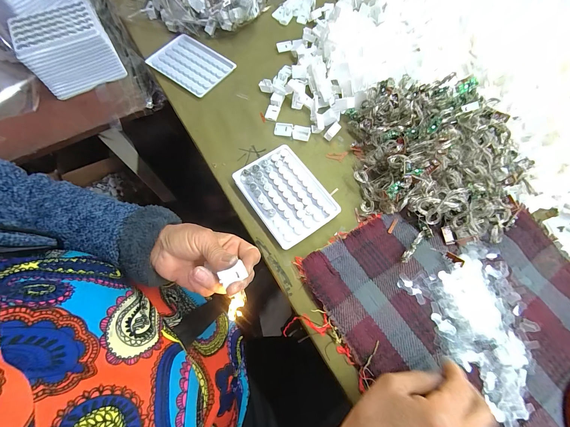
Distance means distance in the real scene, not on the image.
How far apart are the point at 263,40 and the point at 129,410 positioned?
21.86 inches

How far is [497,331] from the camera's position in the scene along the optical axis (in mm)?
276

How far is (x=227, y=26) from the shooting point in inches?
17.02

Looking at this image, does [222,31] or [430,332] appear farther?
[222,31]

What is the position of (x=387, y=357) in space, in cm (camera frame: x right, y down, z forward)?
(11.2, 15.6, 27.0)

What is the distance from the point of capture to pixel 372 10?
46.0cm

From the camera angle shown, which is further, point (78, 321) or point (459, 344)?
point (459, 344)

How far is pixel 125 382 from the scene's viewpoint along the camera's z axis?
202 millimetres

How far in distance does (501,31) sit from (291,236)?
46.2cm

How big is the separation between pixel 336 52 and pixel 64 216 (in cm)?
43.1

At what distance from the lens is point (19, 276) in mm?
201

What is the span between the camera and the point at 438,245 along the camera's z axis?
31.2 centimetres

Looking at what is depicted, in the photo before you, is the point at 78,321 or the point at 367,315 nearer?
the point at 78,321

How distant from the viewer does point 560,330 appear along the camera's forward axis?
282 mm

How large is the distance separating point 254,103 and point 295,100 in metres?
0.069

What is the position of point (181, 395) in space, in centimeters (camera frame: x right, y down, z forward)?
(-9.7, 17.0, 23.2)

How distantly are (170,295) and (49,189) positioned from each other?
0.648ft

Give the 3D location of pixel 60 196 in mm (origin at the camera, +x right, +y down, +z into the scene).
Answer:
(-268, -20, 297)

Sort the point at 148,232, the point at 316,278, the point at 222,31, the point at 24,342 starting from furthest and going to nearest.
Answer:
the point at 222,31
the point at 316,278
the point at 148,232
the point at 24,342

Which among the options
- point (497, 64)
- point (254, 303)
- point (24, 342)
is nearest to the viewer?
point (24, 342)

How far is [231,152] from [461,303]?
0.354m

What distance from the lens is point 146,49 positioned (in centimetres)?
47.4

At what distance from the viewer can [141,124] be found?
3.450ft
